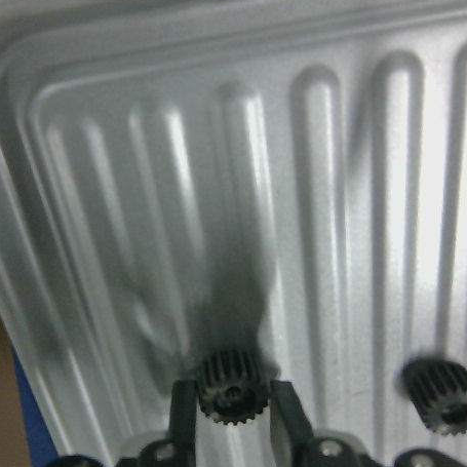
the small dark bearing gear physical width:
2 cm
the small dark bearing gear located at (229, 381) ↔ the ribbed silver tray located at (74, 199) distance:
7 cm
